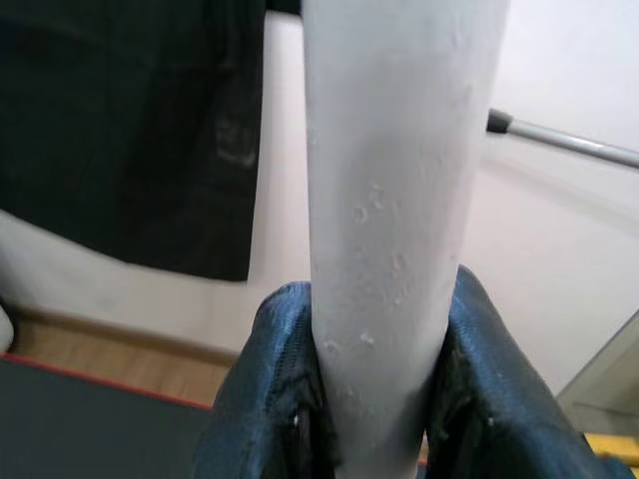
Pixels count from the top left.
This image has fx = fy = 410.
Estimate depth: pixel <258, 90>. Roughly is fine.
Answer:
~57 cm
ok so pixel <169, 82> and pixel <404, 447>, which one is further away from the camera in this shot
Answer:
Pixel <169, 82>
Pixel <130, 18>: more than 40 cm from the lens or not?
Answer:
Yep
how far away is pixel <592, 60> from the camera in this shot
Roughly is fine.
Answer:
~51 cm
What is the distance between the camera and pixel <350, 73>? Roughly is fine.
Answer:
~6 cm
